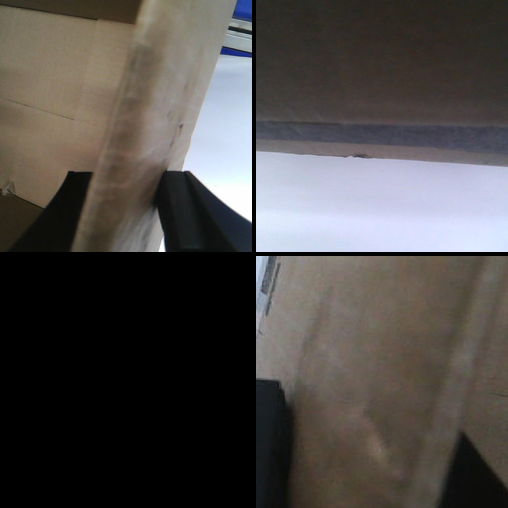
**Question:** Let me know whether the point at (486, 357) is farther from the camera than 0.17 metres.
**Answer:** yes

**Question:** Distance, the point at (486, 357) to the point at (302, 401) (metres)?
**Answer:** 0.258 metres

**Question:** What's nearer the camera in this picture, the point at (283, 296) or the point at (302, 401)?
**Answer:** the point at (302, 401)

